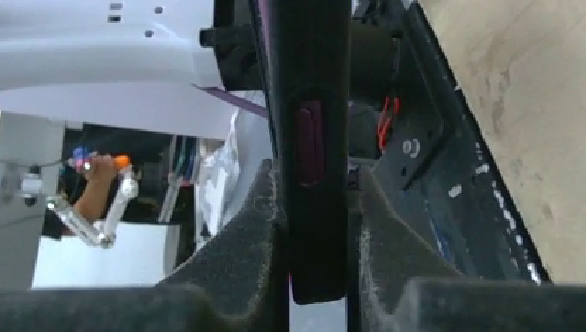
**Question:** Guess how far the spot at [217, 65] is from the lens.
**Answer:** ~406 millimetres

**Question:** Can you tell how far the spot at [185, 35] is from the camera?
**Answer:** ~397 millimetres

**Question:** Depth to the spot at [300, 72], please.
**Answer:** ~81 millimetres

**Question:** quick q: the spot at [72, 148] under 700 millimetres from the cam?
**Answer:** no

**Question:** In this picture, how far from the camera is the spot at [272, 207]?
**Answer:** ~111 millimetres

**Question:** what is distance of the spot at [182, 79] to the camera
**Answer:** ~422 millimetres

**Question:** Depth estimate for the spot at [33, 78], please.
**Answer:** ~419 millimetres

**Question:** Compute the norm of the vector from the spot at [300, 72] to the spot at [182, 79].
**Answer:** ~352 millimetres

